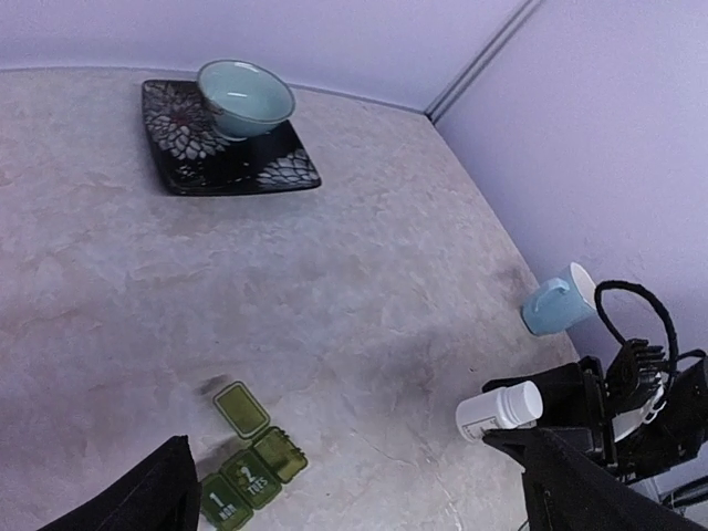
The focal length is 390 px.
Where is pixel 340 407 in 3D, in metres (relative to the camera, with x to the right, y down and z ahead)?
(-0.014, 0.126, 0.334)

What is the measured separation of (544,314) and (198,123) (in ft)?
1.768

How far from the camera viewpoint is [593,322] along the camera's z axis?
2.135ft

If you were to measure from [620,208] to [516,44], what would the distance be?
0.409m

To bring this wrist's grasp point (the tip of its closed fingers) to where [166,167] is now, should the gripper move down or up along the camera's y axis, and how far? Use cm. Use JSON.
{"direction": "up", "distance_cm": 14.9}

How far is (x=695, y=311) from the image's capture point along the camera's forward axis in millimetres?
505

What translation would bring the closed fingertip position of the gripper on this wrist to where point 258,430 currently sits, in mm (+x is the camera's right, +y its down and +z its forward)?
(-73, 70, 171)

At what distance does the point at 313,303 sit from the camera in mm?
383

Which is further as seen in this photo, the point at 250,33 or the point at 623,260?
the point at 623,260

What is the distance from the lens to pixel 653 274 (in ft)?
1.853

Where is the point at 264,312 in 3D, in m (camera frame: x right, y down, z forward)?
(-0.082, 0.042, 0.348)

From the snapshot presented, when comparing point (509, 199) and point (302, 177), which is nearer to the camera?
point (302, 177)

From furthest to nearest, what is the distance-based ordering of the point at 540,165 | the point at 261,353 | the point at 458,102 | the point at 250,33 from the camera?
the point at 458,102 → the point at 540,165 → the point at 250,33 → the point at 261,353

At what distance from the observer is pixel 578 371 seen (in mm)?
269

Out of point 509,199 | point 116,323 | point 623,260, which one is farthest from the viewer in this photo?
point 509,199

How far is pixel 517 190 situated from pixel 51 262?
2.597 feet

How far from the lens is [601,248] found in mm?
639

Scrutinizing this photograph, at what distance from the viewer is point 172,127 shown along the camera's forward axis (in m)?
0.393

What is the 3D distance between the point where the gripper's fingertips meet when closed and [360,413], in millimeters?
260

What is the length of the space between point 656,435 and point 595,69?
25.76 inches

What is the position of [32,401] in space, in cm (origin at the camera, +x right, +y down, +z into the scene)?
(-22.8, 9.5, 19.8)

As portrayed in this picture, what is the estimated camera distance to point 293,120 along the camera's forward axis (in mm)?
539

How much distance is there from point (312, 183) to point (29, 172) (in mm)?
312

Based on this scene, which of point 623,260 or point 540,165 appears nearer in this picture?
point 623,260

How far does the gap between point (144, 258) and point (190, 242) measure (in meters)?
0.049

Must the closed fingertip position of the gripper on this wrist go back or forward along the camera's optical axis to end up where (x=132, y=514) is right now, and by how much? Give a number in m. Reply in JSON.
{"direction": "back", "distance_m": 0.034}

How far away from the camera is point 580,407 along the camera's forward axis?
0.256 metres
